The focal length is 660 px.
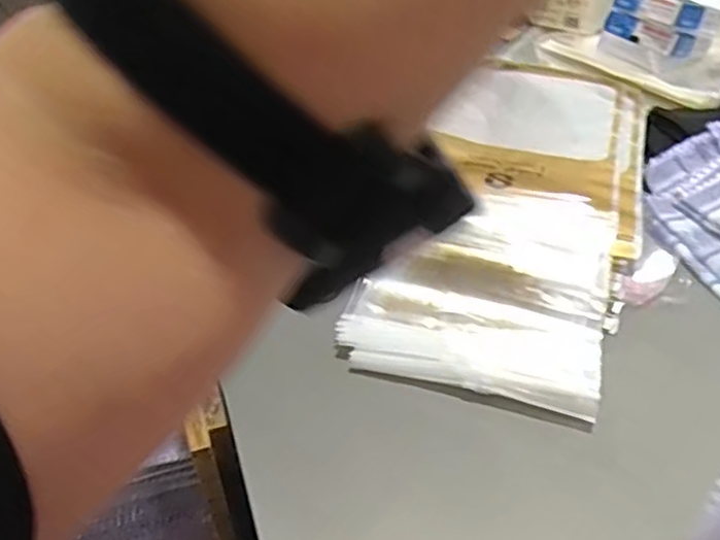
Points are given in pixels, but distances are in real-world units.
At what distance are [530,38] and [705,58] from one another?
24.4 centimetres

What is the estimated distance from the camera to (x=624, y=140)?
31.26 inches

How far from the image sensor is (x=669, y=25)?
879 mm

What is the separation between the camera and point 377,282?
0.642m

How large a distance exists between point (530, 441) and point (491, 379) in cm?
6.0

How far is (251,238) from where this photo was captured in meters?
0.160

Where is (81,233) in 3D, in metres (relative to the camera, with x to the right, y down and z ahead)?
(-0.050, -0.007, 0.118)

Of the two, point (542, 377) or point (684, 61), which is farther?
point (684, 61)

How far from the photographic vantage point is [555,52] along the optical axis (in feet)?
3.225

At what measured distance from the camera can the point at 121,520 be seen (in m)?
0.740

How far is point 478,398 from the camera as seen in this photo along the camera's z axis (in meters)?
0.558

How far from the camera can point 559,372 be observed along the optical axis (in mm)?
547

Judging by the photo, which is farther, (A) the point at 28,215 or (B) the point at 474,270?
(B) the point at 474,270

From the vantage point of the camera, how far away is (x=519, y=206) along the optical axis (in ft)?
2.251

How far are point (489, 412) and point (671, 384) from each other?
0.521 feet

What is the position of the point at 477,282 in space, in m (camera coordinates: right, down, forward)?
(0.111, 0.012, 0.632)

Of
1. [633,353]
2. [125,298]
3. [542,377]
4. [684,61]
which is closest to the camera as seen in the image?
[125,298]

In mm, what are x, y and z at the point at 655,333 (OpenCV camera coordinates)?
(263, 56, 603)

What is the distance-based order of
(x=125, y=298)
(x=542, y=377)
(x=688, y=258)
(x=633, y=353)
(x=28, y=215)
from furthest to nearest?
1. (x=688, y=258)
2. (x=633, y=353)
3. (x=542, y=377)
4. (x=125, y=298)
5. (x=28, y=215)

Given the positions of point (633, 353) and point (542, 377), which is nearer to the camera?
point (542, 377)

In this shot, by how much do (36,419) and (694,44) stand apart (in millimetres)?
988

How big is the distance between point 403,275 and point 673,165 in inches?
13.28

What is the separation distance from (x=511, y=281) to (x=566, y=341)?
0.075 metres
